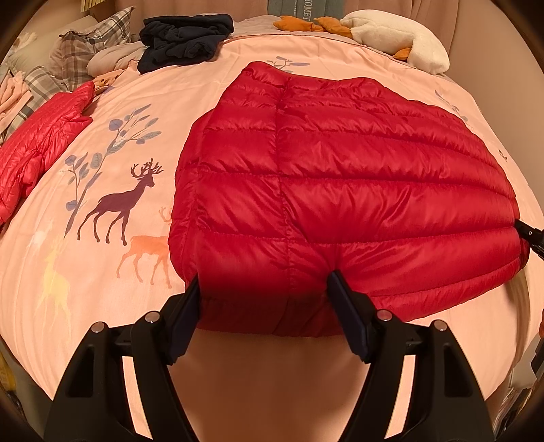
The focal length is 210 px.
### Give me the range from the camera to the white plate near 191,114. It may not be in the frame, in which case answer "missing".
missing

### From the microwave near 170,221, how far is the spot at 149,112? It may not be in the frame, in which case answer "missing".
missing

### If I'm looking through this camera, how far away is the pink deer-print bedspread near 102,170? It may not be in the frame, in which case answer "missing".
21.3 cm

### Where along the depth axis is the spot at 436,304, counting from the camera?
10.2 cm

